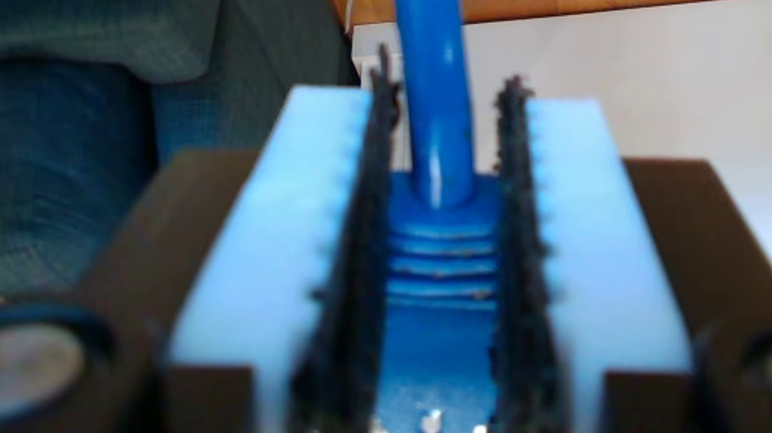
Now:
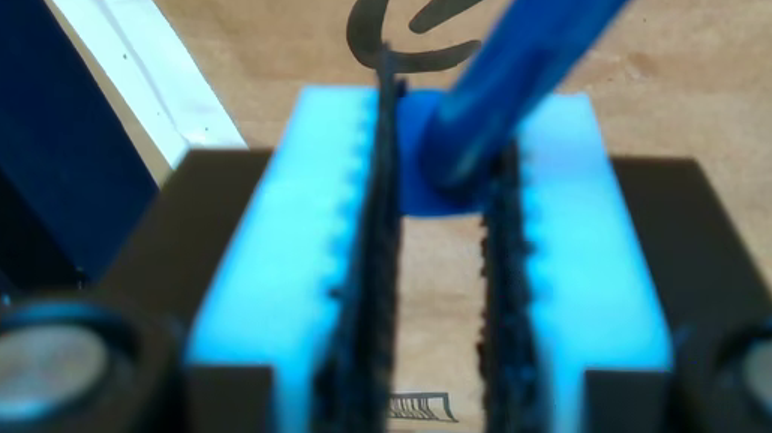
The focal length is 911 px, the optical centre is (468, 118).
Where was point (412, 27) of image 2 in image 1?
out of view
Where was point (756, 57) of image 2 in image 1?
out of view
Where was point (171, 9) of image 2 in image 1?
out of view
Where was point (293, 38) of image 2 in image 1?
out of view
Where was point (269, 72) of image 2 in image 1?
out of view
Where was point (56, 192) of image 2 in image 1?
out of view
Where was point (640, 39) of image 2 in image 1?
out of view
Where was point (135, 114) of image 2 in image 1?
out of view
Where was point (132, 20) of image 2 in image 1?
out of view
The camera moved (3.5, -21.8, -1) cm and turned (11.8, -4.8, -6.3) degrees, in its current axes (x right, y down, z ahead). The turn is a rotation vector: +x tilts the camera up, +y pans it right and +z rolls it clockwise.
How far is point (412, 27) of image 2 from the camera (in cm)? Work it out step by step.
Same point in image 1: out of view, so can't triangulate
Depth ~ 36.3 cm
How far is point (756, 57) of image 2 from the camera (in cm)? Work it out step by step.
Same point in image 1: out of view, so can't triangulate
Depth ~ 35.5 cm
